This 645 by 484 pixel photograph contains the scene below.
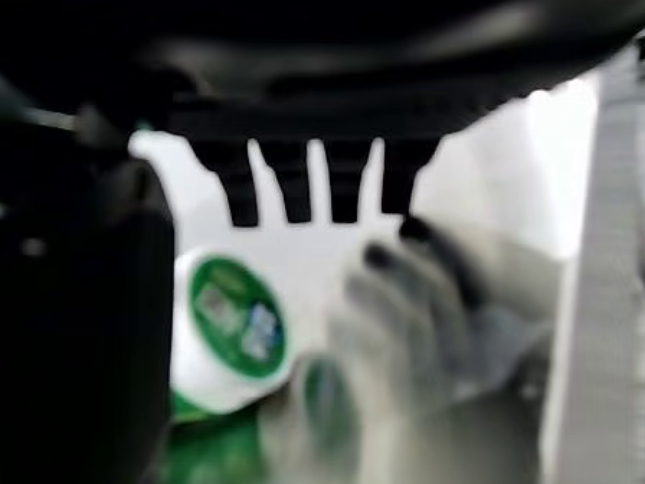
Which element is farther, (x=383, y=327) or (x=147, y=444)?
(x=383, y=327)

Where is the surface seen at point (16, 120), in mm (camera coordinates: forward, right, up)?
(56, -40, 16)

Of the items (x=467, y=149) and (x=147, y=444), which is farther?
(x=467, y=149)

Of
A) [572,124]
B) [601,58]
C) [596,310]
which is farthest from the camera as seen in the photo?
[572,124]

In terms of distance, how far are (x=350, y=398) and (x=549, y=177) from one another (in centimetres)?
9.5

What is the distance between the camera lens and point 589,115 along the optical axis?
15.0 centimetres

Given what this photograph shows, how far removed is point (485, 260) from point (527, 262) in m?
0.013

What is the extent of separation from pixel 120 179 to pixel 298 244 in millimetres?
136

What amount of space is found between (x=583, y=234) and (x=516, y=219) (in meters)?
0.020

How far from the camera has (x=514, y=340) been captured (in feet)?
0.359

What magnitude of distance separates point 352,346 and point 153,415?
0.255ft

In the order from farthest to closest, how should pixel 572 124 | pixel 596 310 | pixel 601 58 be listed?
pixel 572 124 > pixel 596 310 > pixel 601 58

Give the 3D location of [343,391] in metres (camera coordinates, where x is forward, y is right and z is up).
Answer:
(0.128, 0.006, -0.044)

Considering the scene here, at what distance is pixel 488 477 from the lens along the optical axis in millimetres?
91

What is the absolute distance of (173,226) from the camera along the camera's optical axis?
0.070 m

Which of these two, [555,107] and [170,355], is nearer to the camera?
[170,355]

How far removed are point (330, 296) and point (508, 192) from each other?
0.073 m

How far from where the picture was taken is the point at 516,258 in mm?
125

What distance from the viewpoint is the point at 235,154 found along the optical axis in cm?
11.3

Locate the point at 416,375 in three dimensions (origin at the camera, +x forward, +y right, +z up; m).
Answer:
(0.118, 0.026, -0.037)

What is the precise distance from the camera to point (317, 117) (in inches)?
2.81

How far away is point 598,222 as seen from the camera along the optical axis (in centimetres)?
12.5

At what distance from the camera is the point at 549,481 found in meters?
0.085
